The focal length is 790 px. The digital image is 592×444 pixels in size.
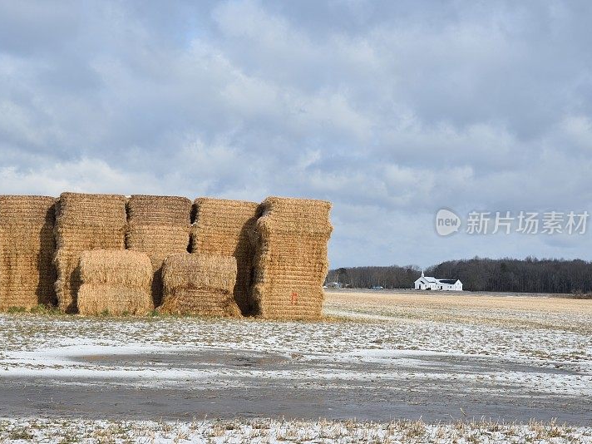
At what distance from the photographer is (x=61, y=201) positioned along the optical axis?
27150 millimetres

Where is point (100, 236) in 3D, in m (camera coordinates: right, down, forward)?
(-6.83, 0.51, 27.34)

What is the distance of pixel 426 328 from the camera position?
26220 mm

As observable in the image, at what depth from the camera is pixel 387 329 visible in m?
24.4

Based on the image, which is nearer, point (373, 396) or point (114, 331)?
point (373, 396)

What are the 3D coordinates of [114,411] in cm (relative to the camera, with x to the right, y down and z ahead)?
(-223, 233, 963)

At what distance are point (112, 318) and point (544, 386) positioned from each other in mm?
15588

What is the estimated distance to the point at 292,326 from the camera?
79.3 feet

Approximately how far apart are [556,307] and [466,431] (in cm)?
5354

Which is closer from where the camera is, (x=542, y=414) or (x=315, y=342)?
(x=542, y=414)

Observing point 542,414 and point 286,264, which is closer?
point 542,414

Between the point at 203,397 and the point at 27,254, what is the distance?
61.8ft

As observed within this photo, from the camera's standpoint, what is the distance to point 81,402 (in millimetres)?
10166

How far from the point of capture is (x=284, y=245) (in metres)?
27.4

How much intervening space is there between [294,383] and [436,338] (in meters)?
10.1

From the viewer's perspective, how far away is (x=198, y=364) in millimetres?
14443

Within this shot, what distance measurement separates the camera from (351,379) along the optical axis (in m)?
13.1

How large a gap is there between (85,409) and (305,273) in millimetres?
18349

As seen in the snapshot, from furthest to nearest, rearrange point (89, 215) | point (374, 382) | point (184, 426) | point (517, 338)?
1. point (89, 215)
2. point (517, 338)
3. point (374, 382)
4. point (184, 426)

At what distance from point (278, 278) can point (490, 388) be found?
49.7 feet

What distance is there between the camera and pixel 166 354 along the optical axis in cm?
1572

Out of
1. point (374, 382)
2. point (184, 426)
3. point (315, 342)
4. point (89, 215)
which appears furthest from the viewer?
point (89, 215)

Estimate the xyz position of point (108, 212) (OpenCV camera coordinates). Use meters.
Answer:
(-6.56, -0.33, 27.40)
